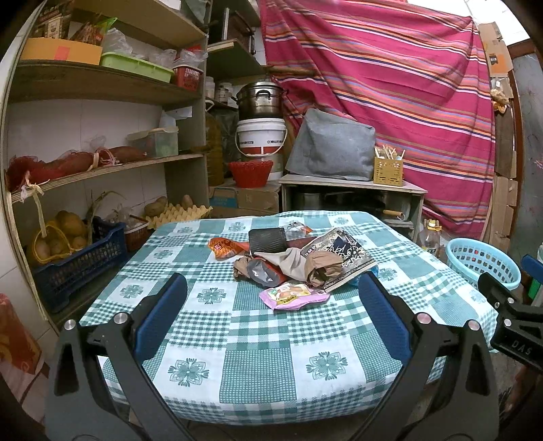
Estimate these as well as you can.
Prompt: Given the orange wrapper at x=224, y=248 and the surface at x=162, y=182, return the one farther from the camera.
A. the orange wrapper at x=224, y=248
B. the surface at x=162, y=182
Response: B. the surface at x=162, y=182

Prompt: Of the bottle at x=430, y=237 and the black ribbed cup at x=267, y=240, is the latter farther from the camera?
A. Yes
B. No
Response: B. No

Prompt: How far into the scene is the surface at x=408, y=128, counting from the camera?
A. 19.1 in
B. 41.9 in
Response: B. 41.9 in

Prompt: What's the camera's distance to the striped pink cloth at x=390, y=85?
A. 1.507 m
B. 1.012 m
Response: B. 1.012 m

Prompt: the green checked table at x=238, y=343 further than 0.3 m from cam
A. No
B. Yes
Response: A. No

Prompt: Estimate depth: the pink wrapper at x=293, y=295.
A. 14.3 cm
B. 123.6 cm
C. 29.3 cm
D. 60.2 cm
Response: C. 29.3 cm

